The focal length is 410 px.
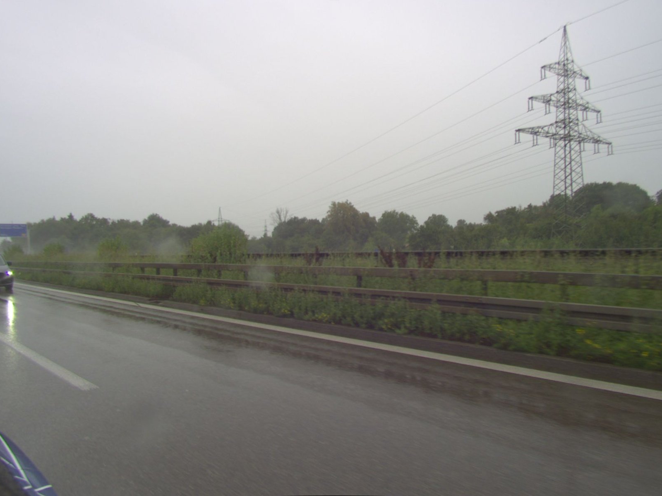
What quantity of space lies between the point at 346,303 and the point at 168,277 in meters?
9.38

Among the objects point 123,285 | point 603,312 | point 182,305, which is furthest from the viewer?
point 123,285

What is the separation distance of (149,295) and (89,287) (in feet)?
18.5

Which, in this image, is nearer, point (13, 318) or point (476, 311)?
point (476, 311)

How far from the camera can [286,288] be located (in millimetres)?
9679

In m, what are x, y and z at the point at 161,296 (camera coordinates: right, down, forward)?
(-5.60, 1.57, 13.80)

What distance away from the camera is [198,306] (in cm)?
1137

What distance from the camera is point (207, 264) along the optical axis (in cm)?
1470

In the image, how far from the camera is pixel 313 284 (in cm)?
965

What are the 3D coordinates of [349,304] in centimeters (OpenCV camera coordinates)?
(39, 111, 835)

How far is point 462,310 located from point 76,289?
1730cm

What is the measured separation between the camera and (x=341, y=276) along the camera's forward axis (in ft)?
29.3

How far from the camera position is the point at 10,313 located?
10965 millimetres

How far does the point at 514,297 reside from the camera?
6.19m

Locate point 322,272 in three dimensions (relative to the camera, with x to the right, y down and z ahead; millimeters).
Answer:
(-185, 526, 9176)

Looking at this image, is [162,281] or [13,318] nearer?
[13,318]

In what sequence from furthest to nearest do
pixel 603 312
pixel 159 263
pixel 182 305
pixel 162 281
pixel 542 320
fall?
pixel 159 263 > pixel 162 281 > pixel 182 305 > pixel 542 320 > pixel 603 312

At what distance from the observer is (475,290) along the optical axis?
6813 mm

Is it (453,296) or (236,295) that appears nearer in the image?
(453,296)

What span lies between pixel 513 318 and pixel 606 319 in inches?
49.3

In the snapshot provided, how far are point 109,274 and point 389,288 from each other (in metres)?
12.9

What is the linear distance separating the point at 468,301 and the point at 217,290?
7.20 m

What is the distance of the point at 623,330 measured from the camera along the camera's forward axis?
5.28 meters
